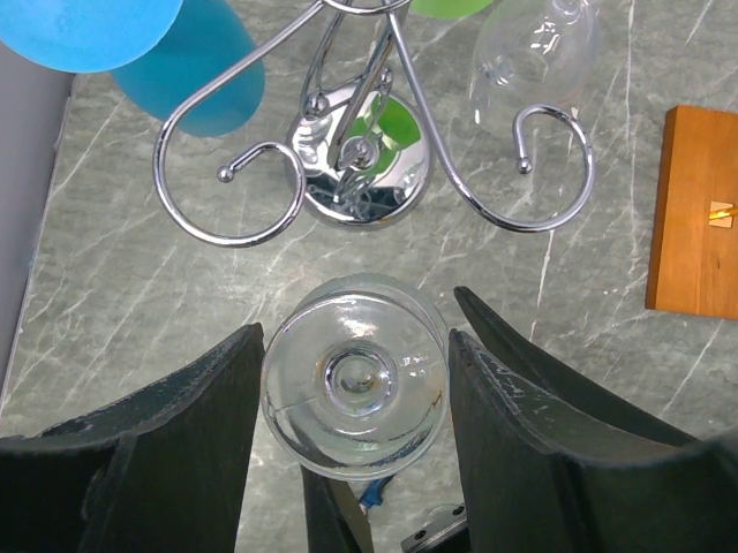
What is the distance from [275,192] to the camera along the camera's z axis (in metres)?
0.506

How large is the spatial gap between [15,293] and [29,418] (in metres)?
0.126

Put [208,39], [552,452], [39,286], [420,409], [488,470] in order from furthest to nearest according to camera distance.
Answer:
[39,286], [208,39], [420,409], [488,470], [552,452]

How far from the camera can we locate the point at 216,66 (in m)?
0.258

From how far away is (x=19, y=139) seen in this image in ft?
1.570

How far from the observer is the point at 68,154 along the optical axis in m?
0.500

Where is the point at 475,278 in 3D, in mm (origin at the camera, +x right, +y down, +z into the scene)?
(110, 2, 511)

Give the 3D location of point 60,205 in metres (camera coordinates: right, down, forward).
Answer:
(-0.307, -0.071, 0.499)

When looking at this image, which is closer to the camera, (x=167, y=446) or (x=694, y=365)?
(x=167, y=446)

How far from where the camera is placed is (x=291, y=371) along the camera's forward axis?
0.147 meters

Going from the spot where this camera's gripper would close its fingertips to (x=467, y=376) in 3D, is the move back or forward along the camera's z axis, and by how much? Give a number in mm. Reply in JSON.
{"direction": "back", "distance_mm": 34}

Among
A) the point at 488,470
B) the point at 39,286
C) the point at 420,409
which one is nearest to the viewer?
the point at 488,470

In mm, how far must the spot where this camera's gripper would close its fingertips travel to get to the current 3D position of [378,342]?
6

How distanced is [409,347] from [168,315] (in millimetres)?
407

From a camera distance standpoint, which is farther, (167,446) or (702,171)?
(702,171)

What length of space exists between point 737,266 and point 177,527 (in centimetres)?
59.0

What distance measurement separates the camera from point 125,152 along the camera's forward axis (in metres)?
0.501

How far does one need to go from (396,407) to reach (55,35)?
16.7 cm

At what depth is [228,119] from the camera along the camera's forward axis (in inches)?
12.26

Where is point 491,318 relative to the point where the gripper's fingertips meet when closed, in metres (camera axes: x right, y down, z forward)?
(0.055, -0.001, 0.060)

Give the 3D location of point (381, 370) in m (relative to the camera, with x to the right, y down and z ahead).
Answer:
(0.004, 0.028, 0.148)

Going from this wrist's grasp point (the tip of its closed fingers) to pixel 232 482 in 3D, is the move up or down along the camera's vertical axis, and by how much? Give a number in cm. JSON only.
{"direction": "down", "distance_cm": 2.8}

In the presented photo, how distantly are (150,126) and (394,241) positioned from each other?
272 millimetres

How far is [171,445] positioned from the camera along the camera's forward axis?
79 mm

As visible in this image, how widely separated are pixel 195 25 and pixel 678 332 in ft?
1.735

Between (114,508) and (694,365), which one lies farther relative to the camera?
(694,365)

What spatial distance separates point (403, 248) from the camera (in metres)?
0.509
